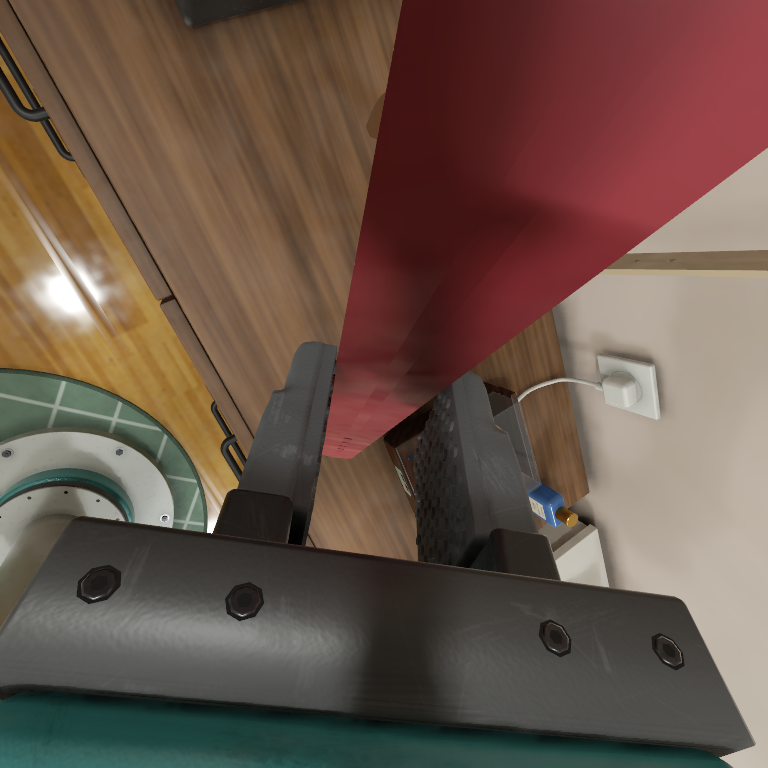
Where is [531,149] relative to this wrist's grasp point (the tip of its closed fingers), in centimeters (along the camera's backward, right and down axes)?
(9.3, 1.4, -2.7)

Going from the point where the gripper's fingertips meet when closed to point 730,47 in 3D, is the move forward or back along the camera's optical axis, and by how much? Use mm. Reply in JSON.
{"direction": "back", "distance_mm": 103}

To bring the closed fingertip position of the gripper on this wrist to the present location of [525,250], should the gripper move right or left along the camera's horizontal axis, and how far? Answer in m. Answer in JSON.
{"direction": "right", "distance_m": 0.018}

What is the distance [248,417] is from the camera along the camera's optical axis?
0.505 meters

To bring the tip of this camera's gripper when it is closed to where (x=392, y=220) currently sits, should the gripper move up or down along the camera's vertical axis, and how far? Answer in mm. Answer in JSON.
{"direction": "up", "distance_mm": 25}

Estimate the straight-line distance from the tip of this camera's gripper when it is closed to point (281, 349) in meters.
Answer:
0.391

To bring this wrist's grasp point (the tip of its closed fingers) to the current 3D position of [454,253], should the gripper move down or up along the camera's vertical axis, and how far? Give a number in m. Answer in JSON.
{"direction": "up", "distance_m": 0.023}

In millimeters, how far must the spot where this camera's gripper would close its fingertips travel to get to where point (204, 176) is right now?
404

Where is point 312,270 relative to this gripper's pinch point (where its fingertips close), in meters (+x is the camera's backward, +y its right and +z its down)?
(-0.364, -0.079, -0.134)

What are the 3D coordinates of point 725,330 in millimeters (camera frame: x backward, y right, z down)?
(-472, 366, -57)

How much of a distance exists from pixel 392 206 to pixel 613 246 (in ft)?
0.082

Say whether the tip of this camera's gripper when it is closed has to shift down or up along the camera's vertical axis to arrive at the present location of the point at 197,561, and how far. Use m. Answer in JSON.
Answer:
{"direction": "down", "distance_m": 0.017}

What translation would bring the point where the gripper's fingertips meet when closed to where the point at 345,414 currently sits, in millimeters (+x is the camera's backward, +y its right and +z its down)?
(-51, -15, 6)

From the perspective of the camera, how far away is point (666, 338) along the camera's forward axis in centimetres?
53.8

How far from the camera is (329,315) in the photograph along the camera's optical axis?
0.516 metres

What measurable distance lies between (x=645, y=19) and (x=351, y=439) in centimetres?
24.9

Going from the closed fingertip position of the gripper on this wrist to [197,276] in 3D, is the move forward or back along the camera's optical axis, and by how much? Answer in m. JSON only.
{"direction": "forward", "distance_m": 0.317}

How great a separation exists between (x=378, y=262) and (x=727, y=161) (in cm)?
3.8

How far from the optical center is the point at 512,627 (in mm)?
62

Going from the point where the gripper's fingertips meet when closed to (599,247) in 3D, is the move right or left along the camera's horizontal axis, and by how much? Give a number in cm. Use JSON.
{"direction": "right", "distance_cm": 2.6}
